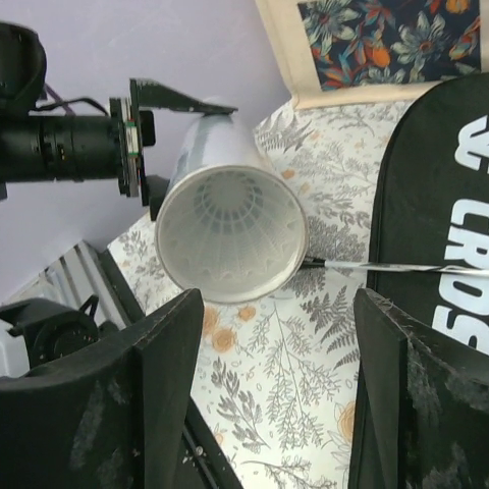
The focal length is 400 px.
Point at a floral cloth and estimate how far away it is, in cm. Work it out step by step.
Position in the image: (365, 41)
Opposite edges: (309, 45), (478, 42)
Span in pixels = sqrt((478 - 309)^2 + (45 - 42)^2) = 169 px
True span ≈ 22.5 cm
Distance = focal length * true span / span in pixels = 400 * 22.5 / 169 = 53.3 cm
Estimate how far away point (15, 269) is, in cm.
63.0
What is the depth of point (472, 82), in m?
0.508
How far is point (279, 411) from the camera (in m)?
0.371
